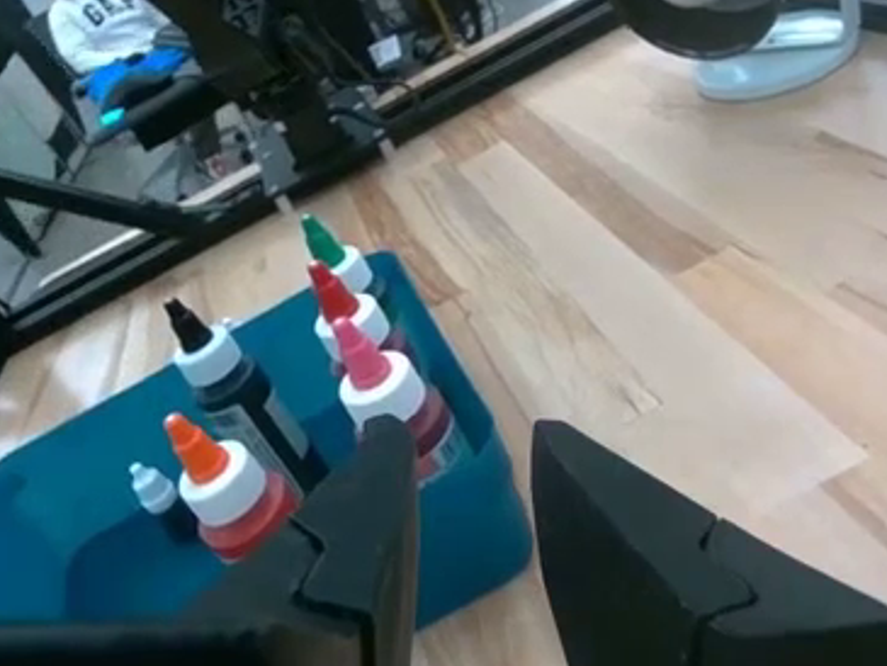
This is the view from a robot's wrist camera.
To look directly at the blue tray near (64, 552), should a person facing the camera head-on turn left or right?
right

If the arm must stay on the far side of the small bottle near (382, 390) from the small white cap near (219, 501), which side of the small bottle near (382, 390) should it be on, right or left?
right

